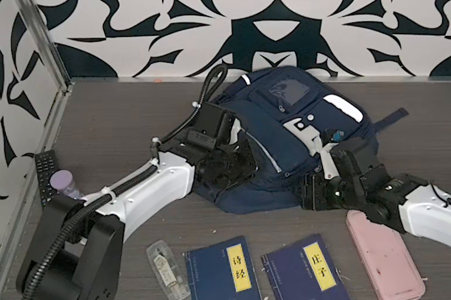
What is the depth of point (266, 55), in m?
1.236
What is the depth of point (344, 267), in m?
0.906
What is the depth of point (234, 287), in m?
0.865
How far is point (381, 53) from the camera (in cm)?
123.5
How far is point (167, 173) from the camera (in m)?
0.614
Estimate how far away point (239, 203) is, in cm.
91.9
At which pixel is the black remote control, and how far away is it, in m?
(46, 161), 1.040 m
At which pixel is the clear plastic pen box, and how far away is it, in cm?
(174, 285), 86.6 cm
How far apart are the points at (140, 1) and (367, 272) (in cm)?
80.8
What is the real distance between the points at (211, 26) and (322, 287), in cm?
69.0
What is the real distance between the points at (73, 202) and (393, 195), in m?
0.428
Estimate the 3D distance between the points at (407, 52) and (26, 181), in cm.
104.5
